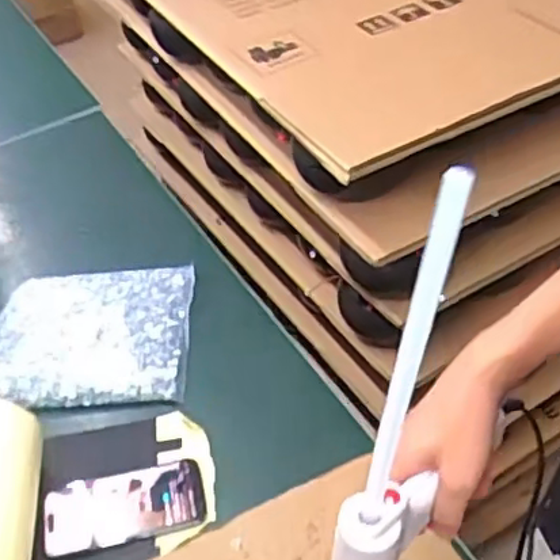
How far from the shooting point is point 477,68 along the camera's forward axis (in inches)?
32.14

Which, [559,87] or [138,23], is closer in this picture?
[559,87]

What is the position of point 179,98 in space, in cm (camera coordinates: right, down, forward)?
(-15.9, -28.8, 121.0)

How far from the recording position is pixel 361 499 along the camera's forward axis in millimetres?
452

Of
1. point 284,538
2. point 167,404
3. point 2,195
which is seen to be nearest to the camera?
point 284,538

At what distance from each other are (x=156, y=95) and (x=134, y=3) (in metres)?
0.207

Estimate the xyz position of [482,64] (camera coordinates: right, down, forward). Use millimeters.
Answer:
(221, -236, 821)

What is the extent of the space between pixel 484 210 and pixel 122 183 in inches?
23.19

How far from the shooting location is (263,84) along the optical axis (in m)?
0.860

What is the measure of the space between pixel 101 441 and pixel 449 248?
54.4 centimetres

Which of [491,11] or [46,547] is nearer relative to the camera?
[46,547]

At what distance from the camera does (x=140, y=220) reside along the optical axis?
1.174m

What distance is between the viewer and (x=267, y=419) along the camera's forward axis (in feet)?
2.498

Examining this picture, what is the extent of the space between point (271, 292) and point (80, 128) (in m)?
0.393

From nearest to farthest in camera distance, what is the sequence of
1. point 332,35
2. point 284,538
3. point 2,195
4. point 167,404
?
point 284,538 < point 167,404 < point 332,35 < point 2,195

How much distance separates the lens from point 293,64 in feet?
2.927

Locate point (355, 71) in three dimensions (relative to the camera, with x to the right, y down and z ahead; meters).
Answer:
(0.085, -0.234, 0.848)

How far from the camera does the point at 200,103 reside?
1137 millimetres

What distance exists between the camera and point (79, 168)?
1168mm

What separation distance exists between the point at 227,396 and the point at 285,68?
38.7cm

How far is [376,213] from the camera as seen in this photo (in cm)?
83.0

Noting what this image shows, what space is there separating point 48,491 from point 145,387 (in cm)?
13.8

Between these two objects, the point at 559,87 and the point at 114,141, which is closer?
the point at 559,87
